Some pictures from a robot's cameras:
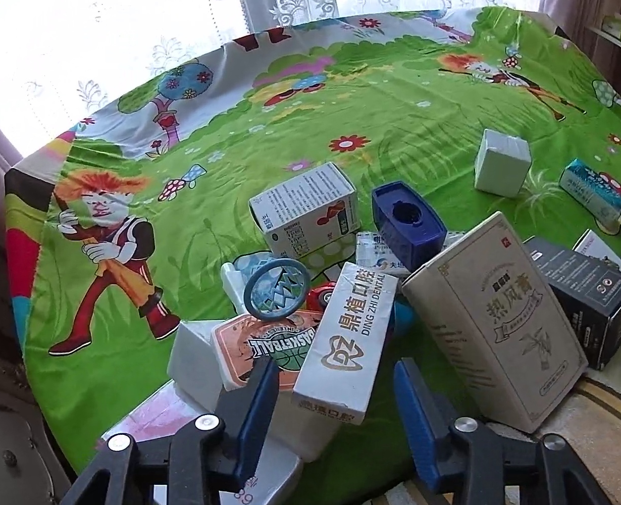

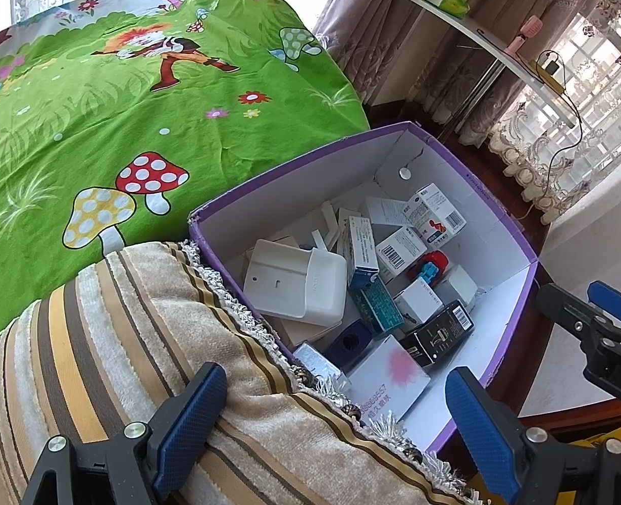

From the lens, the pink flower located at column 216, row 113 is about 28.3 cm away.
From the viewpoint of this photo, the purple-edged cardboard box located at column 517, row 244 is 32.4 cm away.
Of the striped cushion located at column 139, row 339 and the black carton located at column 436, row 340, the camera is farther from the black carton.
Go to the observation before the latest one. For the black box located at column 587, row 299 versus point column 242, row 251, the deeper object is point column 242, row 251.
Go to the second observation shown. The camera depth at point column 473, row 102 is 102.1 cm.
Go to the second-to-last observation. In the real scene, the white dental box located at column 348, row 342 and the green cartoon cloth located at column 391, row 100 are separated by 33.8 cm, point to point.
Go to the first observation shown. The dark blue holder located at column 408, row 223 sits 16.9 cm from the camera.
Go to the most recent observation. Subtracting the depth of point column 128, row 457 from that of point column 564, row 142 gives 100.9 cm.
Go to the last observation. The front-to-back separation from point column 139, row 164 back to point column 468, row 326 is 8.9 cm.
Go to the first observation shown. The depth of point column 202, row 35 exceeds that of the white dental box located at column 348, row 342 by 38.6 cm.
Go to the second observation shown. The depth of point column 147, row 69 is 30.4 cm.
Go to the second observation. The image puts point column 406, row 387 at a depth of 27.0 cm.
